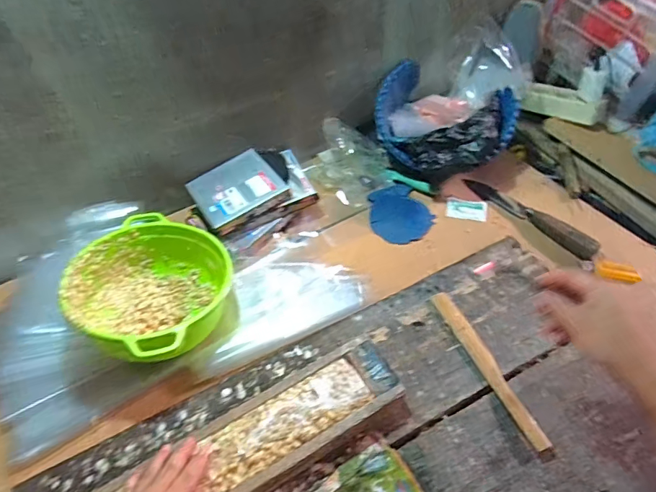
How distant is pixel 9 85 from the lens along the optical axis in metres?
0.535

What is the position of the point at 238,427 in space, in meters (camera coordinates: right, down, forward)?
(-0.098, 0.200, 0.480)

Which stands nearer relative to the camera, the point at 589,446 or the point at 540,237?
the point at 589,446

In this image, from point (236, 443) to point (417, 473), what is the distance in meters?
0.199

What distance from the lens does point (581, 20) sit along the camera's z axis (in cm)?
80.6

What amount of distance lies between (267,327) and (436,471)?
0.278 metres

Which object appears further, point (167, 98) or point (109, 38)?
point (167, 98)

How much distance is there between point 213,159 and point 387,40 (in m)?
0.372

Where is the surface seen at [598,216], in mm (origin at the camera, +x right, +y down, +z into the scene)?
(447, -49, 718)

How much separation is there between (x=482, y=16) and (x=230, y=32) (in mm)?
494

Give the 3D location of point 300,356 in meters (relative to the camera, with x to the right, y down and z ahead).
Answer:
(-0.036, 0.145, 0.570)

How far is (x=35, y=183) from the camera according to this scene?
2.061ft

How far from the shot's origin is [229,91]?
688mm

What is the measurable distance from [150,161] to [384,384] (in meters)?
0.493

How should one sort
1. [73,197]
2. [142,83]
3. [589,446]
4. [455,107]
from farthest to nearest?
[455,107]
[73,197]
[142,83]
[589,446]

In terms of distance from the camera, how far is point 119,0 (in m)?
0.535

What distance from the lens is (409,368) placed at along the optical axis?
0.544 m

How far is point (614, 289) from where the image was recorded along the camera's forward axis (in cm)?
63.7

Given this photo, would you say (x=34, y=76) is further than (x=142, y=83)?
No

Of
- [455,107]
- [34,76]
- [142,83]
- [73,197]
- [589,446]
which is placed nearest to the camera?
[589,446]

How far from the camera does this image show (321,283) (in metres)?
0.658

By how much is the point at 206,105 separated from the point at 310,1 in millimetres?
226

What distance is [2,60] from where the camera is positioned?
0.515 metres
